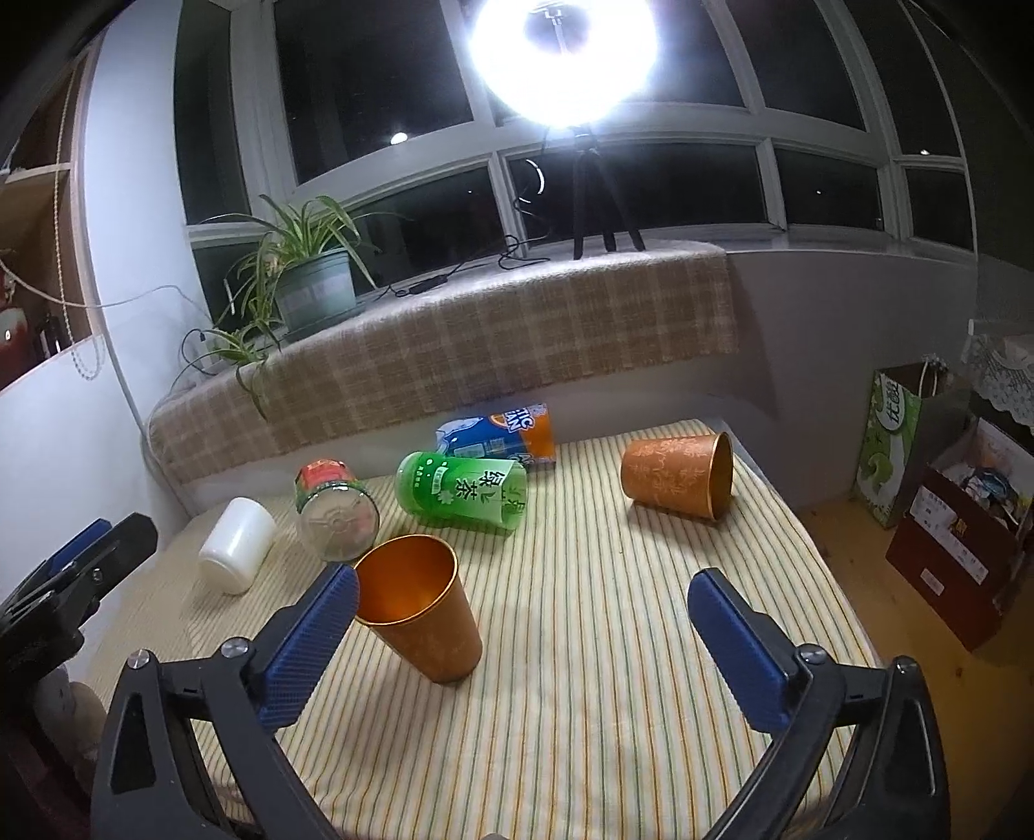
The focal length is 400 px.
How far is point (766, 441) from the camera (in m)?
0.512
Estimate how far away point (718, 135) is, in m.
0.868
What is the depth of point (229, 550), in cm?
33.4
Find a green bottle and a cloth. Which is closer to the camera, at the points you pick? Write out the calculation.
Green bottle: pixel (436, 485), depth ≈ 36.1 cm
Cloth: pixel (501, 333), depth ≈ 43.9 cm
Depths: 36.1 < 43.9
Closer: green bottle
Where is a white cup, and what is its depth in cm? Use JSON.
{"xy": [234, 549], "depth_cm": 33.9}
